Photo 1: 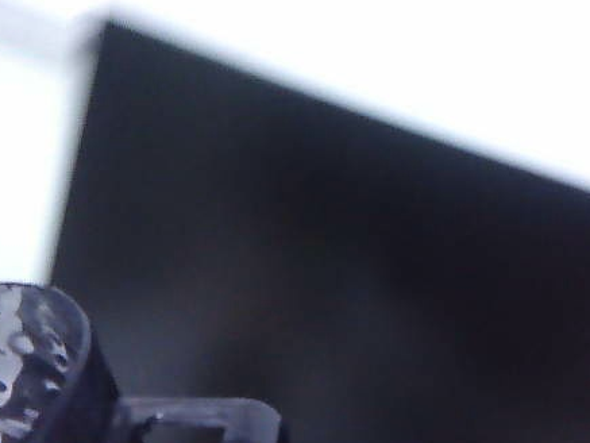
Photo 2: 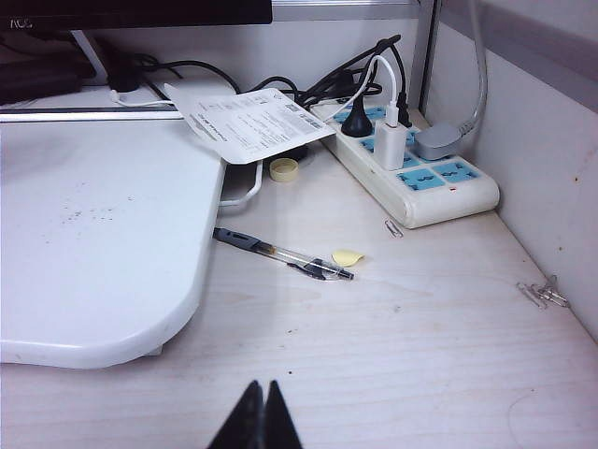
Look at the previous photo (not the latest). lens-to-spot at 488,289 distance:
244 mm.
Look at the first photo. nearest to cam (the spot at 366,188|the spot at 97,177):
The spot at 366,188.
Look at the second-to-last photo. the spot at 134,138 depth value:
312 mm.
